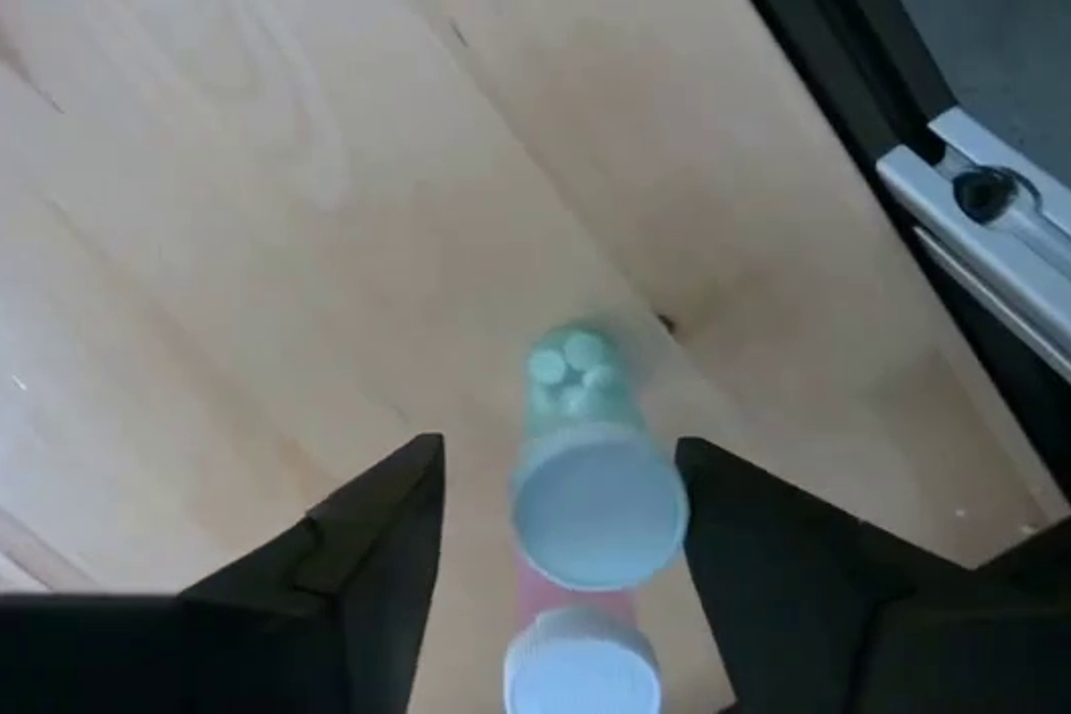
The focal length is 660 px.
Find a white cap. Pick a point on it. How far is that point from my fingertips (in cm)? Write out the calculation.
Where the fingertips would meet: pixel (572, 469), depth ≈ 11.0 cm
White cap: pixel (581, 670), depth ≈ 11.1 cm
Ahead = object depth - fingertip depth = 11.1 - 11.0 = 0.1 cm
Right of the fingertips ≈ 0.2 cm
Down from the fingertips ≈ 3.5 cm
Total distance = √(ahead² + right² + down²) = √(0.1² + 0.2² + 3.5²) = 3.5 cm
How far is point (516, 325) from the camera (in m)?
0.161
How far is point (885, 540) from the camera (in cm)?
6.9
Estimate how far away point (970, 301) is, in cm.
15.6
